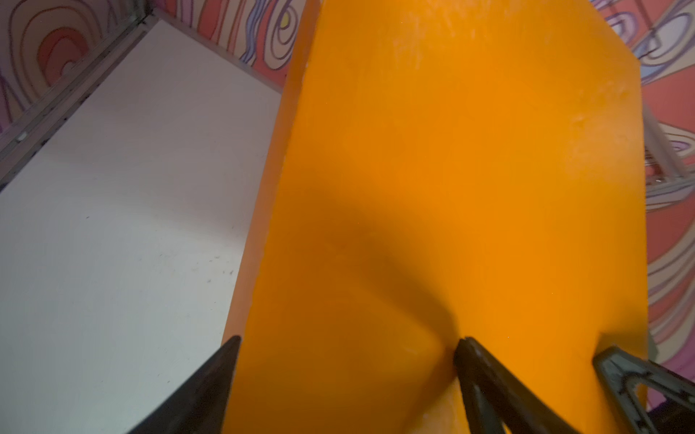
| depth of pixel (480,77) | 100 millimeters. |
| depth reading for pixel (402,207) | 86 millimeters. |
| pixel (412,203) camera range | 87 millimeters. |
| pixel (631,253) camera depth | 145 millimeters. |
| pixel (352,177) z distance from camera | 80 millimeters. |
